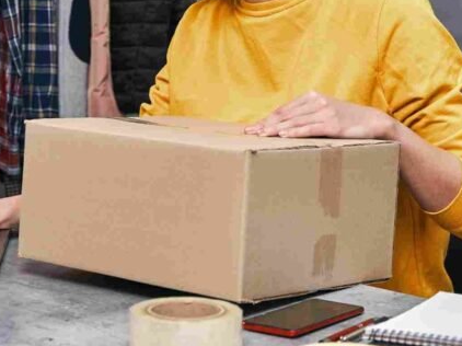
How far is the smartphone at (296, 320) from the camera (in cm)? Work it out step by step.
Opposite edges: (243, 328), (363, 309)
Actual span parallel to the image plane ≈ 12.3 cm
Span in the image = √((363 - 243)² + (328 - 309)²) = 121 px
Focal length ≈ 1200 px
Distance from the camera = focal length × actual span / span in the image = 1200 × 12.3 / 121 = 122.0 cm
